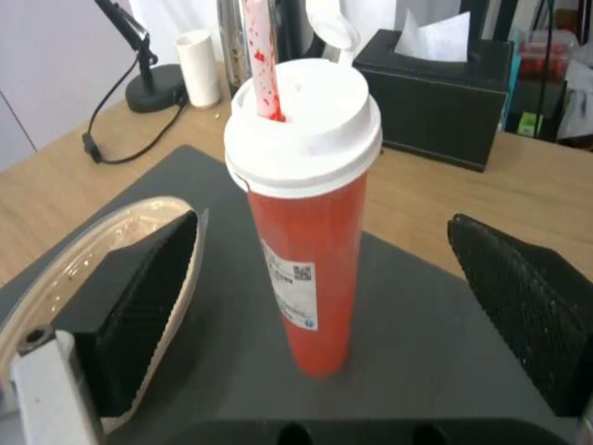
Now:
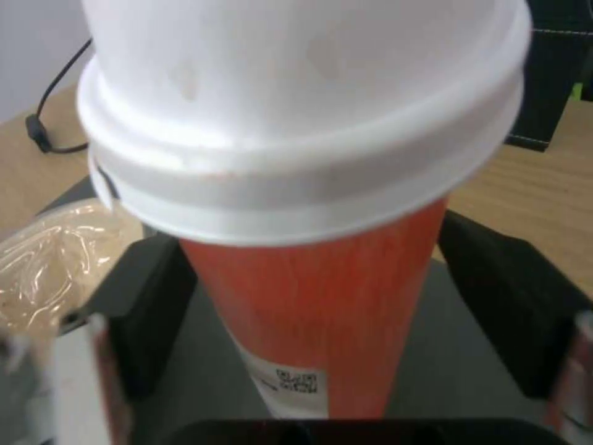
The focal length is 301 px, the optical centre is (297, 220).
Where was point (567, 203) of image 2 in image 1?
[492, 210]
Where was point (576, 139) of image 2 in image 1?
[507, 164]
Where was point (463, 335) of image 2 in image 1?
[409, 293]
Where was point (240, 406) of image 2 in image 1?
[260, 334]
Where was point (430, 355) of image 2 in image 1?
[387, 305]
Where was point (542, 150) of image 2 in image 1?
[481, 171]
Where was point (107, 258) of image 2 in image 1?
hidden
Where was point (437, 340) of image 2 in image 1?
[392, 296]
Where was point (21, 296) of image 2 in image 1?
hidden
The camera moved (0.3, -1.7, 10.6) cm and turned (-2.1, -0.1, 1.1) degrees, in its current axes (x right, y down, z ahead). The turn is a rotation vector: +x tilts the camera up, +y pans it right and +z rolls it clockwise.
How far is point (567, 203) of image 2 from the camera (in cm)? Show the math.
In image 1: (492, 210)
Lens distortion: small
Without the rotation = (492, 210) rotated by (2.1, 0.1, -1.1) degrees = (493, 195)
Parallax in x = 493 − 567 = -74 px
Pixels from centre = 493 − 297 = 196 px
Depth = (focal length × move right − pixels from centre × move ahead) / parallax = (301 × 0.3 − 196 × 10.6) / (-74) = (90.3 − 2077.6) / (-74) = -1987.3 / (-74) = 26.9 cm
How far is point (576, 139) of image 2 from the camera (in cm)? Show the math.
In image 1: (507, 164)
Lens distortion: small, but non-square pixels can throw off triangulation
Estimated depth ≈ 31.4 cm
